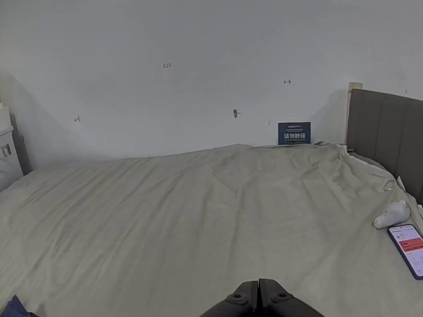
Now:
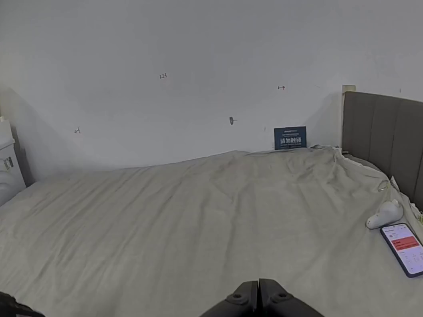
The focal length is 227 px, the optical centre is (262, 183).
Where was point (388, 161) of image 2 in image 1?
[395, 161]
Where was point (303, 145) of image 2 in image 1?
[307, 141]
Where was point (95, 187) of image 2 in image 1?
[93, 177]
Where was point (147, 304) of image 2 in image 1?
[147, 302]
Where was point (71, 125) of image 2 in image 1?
[71, 113]
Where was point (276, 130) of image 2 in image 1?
[280, 125]
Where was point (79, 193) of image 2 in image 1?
[77, 183]
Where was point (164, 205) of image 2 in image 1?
[165, 198]
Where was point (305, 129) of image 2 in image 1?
[309, 125]
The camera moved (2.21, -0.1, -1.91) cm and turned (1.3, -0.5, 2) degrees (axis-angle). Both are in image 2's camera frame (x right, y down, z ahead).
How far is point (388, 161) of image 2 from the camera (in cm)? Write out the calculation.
In image 1: (395, 161)
Lens distortion: too large to triangulate
Estimated depth ≈ 70.6 cm
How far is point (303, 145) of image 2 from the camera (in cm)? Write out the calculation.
In image 1: (307, 141)
Lens distortion: small
Corrected for the turn = (307, 141) rotated by (-1.3, 0.5, -2) degrees = (307, 145)
Parallax in x = 307 − 303 = 4 px, too small to triangulate
Estimated depth ≈ 124.9 cm
